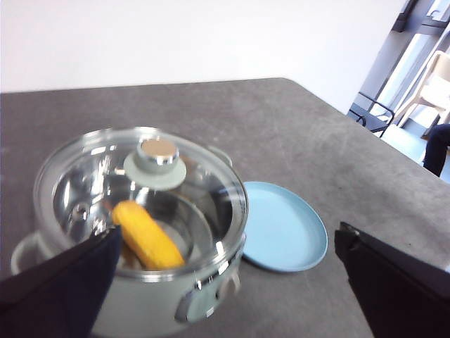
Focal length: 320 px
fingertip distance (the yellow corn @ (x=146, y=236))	28 cm
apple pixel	Not visible
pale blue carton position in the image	Not in the image
